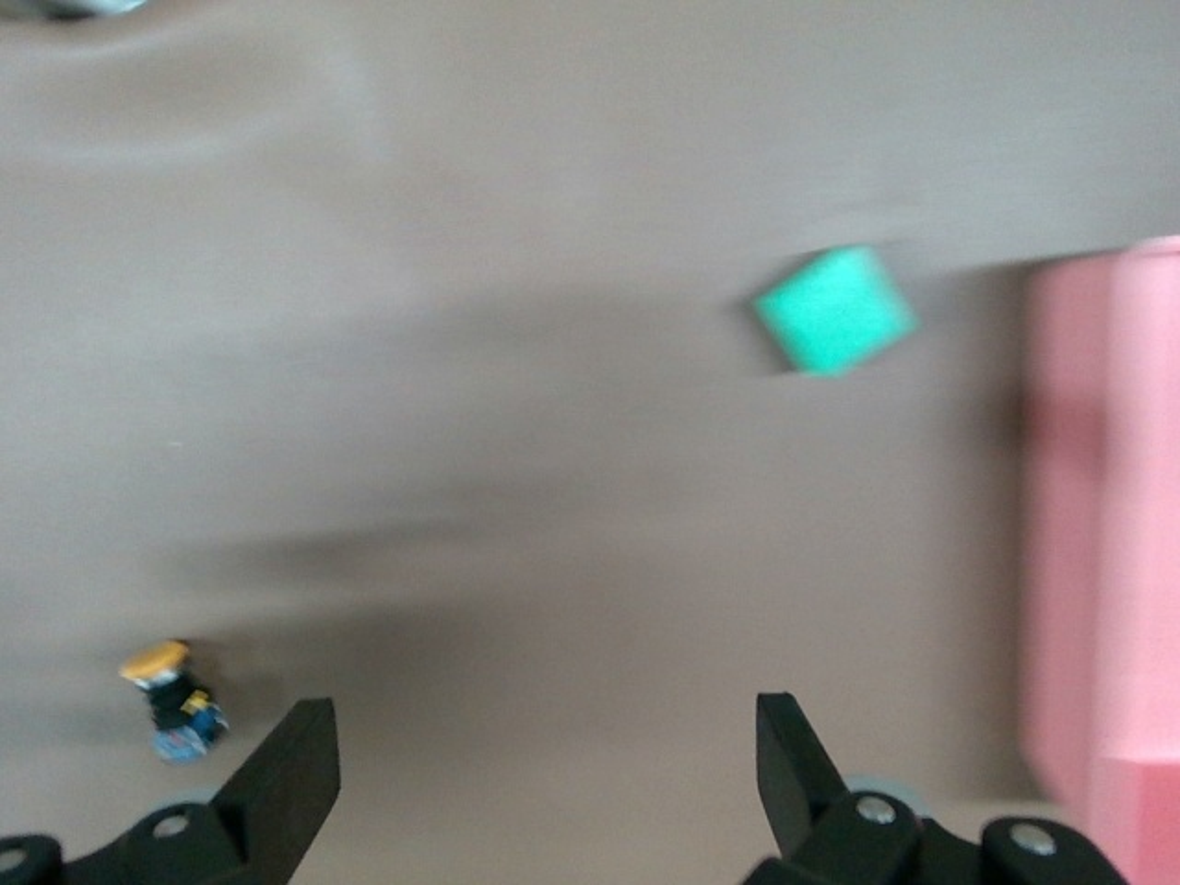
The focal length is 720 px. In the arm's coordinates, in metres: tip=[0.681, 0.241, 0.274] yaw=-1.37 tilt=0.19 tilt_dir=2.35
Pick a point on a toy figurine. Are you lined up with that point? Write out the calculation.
Toy figurine: pixel (170, 697)
Going straight down, the gripper lands at: (644, 447)
Offset right in the picture ≈ -0.303 m
Offset up in the picture ≈ -0.163 m
Picture right, in the arm's axes = (cos(yaw), sin(yaw)) = (cos(-1.37), sin(-1.37)) = (0.199, -0.980)
Picture up, in the arm's axes = (-sin(yaw), cos(yaw)) = (0.980, 0.199)
Move = offset right * picture right + offset up * picture up = -0.303 * (0.199, -0.980) + (-0.163) * (0.980, 0.199) = (-0.220, 0.265) m
Target = tip + move = (0.681, 0.241) + (-0.220, 0.265) = (0.461, 0.506) m
Distance to move = sqrt((-0.220)^2 + 0.265^2) = 0.344 m
Lined up (within 0.02 m)? 0.344 >= 0.02, so no
